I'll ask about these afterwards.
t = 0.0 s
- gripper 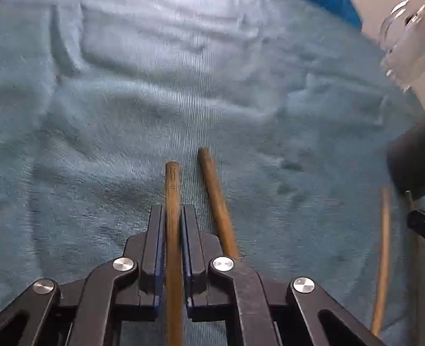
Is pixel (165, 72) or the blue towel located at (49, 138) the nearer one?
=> The blue towel located at (49, 138)
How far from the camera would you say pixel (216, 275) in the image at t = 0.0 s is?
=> 7.9 cm
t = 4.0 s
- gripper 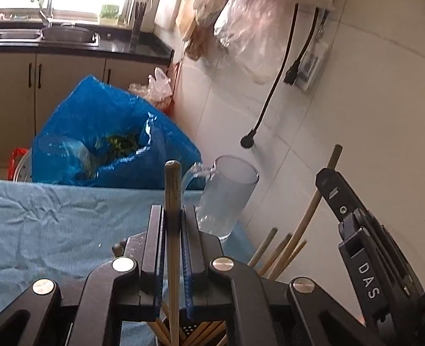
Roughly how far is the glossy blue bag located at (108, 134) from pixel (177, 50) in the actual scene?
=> 71.3 cm
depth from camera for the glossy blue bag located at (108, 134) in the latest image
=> 72.0 cm
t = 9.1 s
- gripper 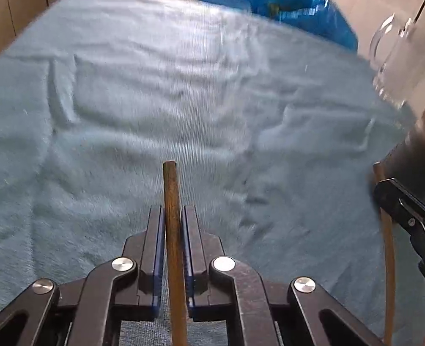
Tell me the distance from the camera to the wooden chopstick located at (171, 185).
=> 11.8 cm
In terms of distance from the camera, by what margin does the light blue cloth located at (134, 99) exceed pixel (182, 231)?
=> 13.0 cm
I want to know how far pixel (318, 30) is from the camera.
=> 47.8 cm
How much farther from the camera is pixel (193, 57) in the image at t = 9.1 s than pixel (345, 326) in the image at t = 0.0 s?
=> 24.3 cm
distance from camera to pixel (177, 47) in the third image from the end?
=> 20.7 cm
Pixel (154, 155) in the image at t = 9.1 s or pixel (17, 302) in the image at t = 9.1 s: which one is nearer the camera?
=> Pixel (17, 302) in the image at t = 9.1 s
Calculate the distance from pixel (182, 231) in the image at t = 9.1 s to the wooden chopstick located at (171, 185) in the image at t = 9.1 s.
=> 2.3 cm
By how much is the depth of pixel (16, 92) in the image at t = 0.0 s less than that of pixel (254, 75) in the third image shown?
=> 17.0 cm
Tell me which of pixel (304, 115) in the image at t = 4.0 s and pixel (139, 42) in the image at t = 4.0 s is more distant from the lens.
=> Pixel (139, 42) in the image at t = 4.0 s
